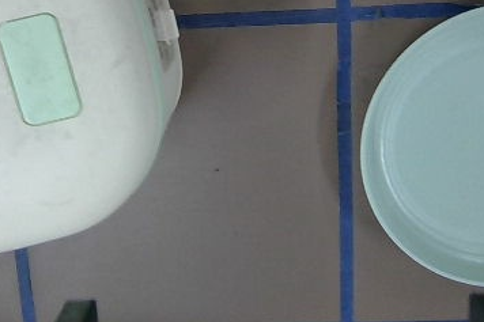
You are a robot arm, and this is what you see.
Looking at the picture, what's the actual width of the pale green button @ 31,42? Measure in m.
0.025
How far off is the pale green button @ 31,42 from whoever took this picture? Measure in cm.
26.1
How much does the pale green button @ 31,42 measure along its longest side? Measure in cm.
4.5
